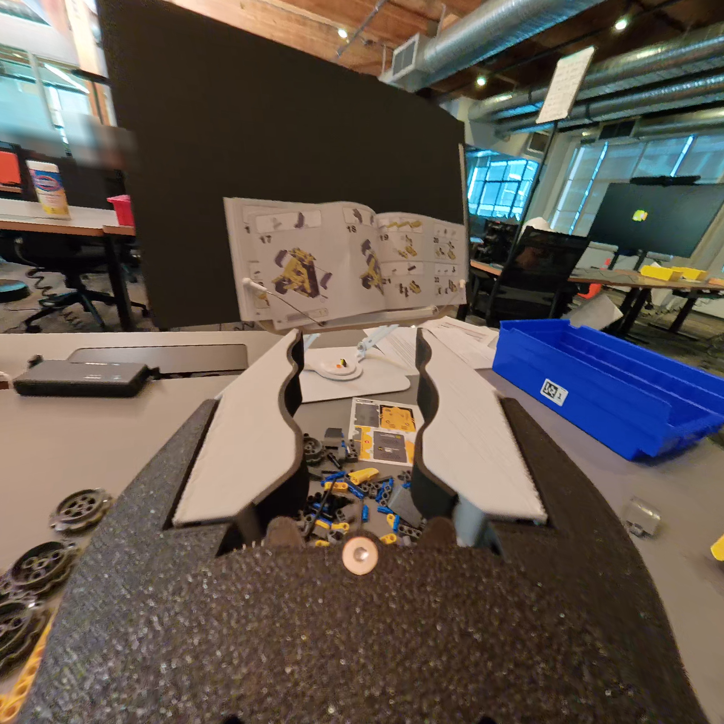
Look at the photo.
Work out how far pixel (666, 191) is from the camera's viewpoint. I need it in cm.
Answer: about 460.3 cm
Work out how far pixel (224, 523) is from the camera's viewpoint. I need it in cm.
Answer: about 6.1 cm
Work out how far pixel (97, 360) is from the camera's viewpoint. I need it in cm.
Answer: about 46.9 cm
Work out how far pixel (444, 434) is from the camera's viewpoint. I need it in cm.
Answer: about 8.0 cm
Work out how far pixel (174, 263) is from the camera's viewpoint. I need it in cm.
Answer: about 29.0 cm
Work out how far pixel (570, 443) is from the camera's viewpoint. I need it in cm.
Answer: about 44.3 cm
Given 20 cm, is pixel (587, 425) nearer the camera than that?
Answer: nope
